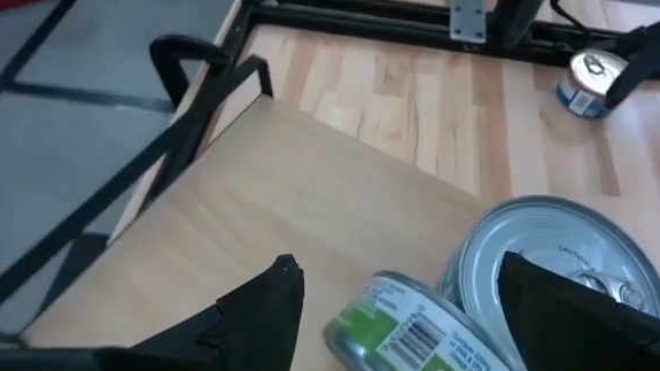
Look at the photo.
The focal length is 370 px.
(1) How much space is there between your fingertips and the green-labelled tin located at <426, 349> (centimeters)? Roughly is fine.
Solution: Around 2 cm
